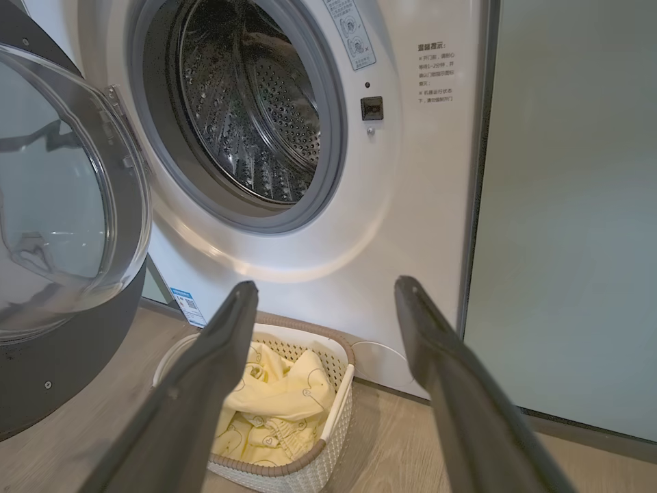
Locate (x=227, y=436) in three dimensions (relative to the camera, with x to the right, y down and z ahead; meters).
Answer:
(-0.175, 0.324, 0.548)

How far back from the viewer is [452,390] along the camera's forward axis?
0.070m

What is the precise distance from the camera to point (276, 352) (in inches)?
25.12

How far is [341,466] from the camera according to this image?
51.9 centimetres

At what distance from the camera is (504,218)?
33.8 cm

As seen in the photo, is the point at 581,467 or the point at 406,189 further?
the point at 581,467

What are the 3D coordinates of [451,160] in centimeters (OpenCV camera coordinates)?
(11.7, -8.3, 33.2)

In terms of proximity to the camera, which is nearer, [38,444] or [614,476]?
[614,476]

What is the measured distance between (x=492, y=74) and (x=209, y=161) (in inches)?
18.97

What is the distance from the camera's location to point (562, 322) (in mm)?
371

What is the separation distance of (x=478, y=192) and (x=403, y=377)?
351 millimetres

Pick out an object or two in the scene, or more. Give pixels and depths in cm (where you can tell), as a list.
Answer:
- steel drum (253, 116)
- small blue label sticker (186, 304): 77.2 cm
- basket (339, 411): 44.2 cm

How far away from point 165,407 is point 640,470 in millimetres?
692

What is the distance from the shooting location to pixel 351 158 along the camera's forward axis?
401 millimetres

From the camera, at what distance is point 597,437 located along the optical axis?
18.63 inches

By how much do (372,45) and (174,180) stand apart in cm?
39.3

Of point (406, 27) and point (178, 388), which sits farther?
point (406, 27)

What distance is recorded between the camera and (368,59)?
0.336m
